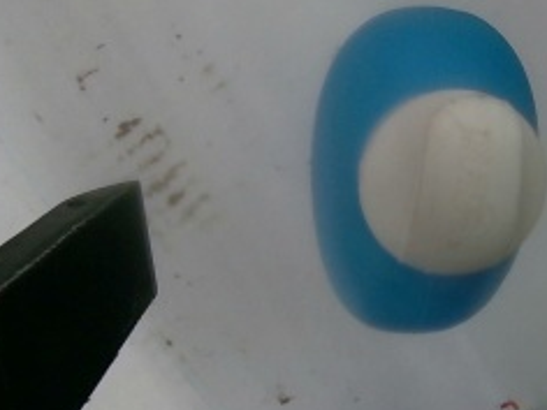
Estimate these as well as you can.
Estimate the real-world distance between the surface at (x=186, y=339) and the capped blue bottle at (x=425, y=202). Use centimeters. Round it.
25 cm

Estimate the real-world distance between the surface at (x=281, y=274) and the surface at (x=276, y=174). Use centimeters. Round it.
6 cm

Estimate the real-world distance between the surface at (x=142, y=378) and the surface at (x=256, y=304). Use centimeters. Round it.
8 cm

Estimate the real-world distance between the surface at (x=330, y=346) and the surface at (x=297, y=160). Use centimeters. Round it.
11 cm

